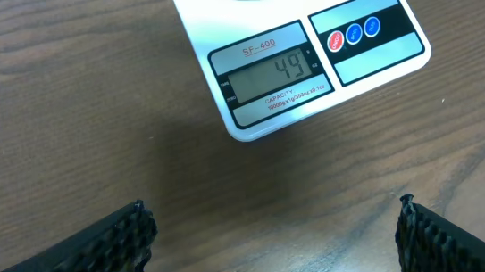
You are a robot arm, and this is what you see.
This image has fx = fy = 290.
Which direction and how far sideways to align the fingertips with the scale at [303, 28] (centimetres)?
Answer: 1.9 right
The scale — depth (centimetres)? Digits only.
Answer: 19.8
To have my jaws aim straight at the scale, which way in my camera view: up or down?
Answer: up
